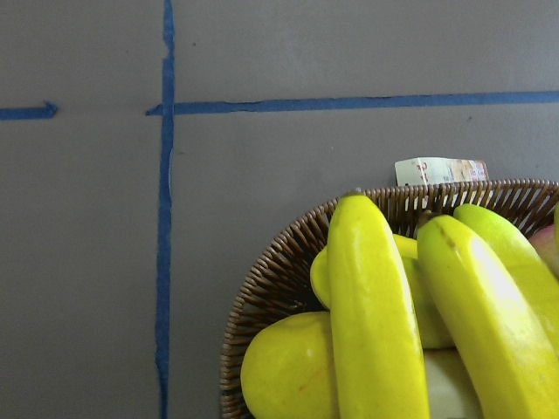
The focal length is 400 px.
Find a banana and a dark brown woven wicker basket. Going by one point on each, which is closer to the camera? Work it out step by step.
Banana: pixel (503, 345), depth ≈ 18.2 cm
Dark brown woven wicker basket: pixel (276, 291), depth ≈ 26.8 cm
Compare the depths: 18.2 < 26.8
Closer to the camera: banana
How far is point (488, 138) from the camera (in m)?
0.32
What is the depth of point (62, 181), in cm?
30.9
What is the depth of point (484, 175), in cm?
31.4
